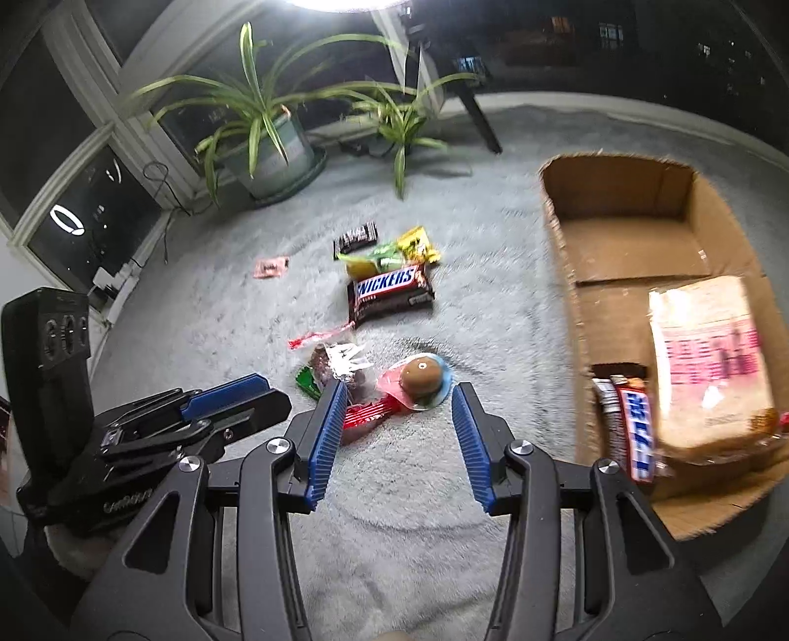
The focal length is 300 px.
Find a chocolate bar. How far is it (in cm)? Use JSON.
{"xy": [365, 234], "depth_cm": 30.0}
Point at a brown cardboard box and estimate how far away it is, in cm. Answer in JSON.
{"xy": [634, 226], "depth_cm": 20.2}
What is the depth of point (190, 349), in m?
0.319
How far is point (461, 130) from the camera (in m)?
0.374
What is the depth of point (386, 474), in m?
0.179
